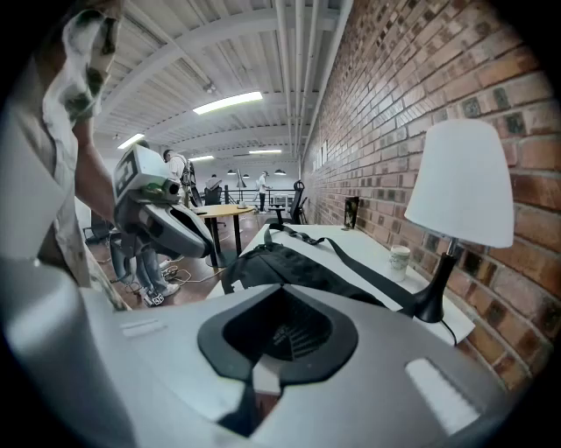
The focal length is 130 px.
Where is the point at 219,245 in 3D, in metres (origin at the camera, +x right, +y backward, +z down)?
(-0.986, -1.925, 0.389)

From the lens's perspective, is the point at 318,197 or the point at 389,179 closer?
the point at 389,179

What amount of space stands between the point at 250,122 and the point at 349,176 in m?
3.684

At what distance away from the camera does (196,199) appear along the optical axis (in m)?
2.099

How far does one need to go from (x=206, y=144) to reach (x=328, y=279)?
506.6 cm

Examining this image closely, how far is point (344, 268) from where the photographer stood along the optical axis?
14.62 inches

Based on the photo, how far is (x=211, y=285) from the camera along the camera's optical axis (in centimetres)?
126.2

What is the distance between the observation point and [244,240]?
246.4 centimetres

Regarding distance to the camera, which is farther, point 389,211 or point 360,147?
point 360,147

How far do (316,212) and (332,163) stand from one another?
41.97 inches

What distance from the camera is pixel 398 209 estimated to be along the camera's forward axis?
0.417 m

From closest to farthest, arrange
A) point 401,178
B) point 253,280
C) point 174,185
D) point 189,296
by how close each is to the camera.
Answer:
1. point 174,185
2. point 253,280
3. point 401,178
4. point 189,296

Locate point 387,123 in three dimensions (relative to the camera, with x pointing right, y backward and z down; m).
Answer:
(0.456, -0.410, -0.426)

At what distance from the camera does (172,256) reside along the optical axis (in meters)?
0.172

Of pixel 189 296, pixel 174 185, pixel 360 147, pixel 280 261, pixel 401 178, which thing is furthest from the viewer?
pixel 189 296

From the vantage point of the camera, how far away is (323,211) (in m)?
1.735

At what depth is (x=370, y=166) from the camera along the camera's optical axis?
1.990 ft

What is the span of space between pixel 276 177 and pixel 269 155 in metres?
0.824

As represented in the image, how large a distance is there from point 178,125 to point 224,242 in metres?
3.088

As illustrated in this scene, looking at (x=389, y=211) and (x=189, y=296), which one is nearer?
(x=389, y=211)

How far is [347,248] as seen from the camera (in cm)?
51.2

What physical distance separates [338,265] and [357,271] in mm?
61

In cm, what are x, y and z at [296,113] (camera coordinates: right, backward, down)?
(27.8, -223.3, -217.2)
